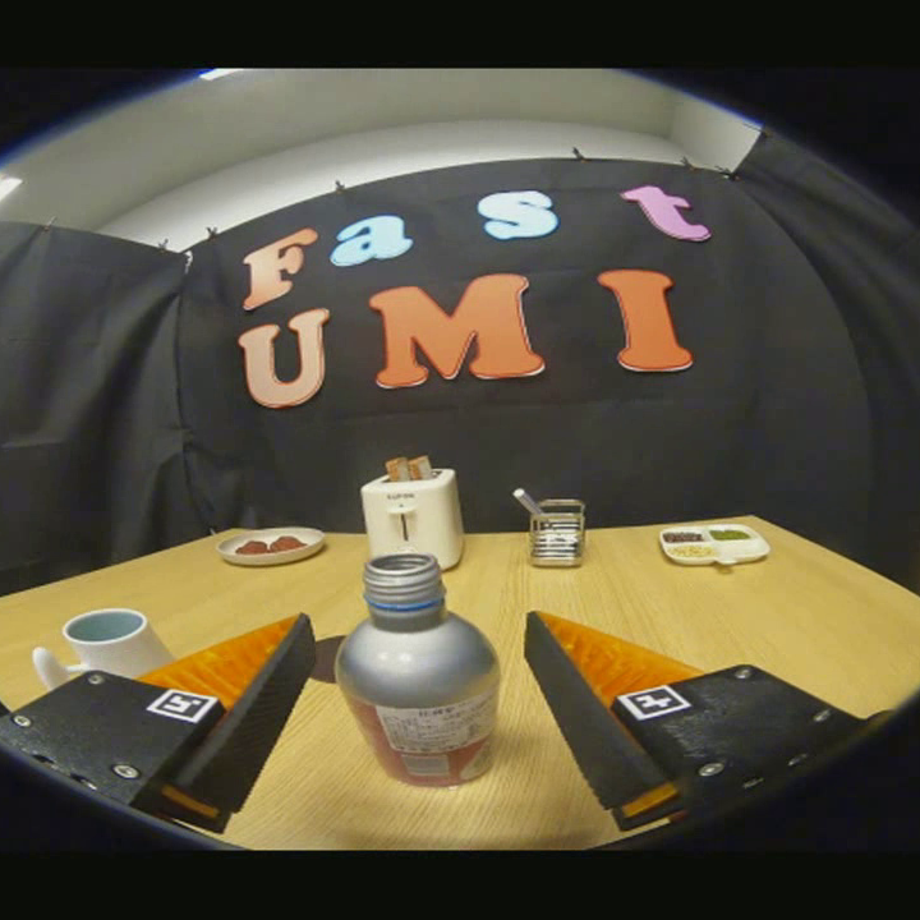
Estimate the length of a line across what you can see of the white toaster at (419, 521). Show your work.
True size ~ 14.8 cm
Edge pixels: (367, 529), (461, 516)
Size in pixels = sqrt((461 - 367)**2 + (529 - 516)**2) = 95 px
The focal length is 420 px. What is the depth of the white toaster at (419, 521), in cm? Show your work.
Distance from the camera = focal length * true size / size in pixels = 420 * 14.8 / 95 = 65.4 cm
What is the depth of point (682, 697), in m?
0.070
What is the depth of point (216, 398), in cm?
113.0
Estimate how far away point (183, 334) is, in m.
1.121
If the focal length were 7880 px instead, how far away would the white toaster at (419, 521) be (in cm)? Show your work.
Distance from the camera = focal length * true size / size in pixels = 7880 * 14.8 / 95 = 1227.6 cm
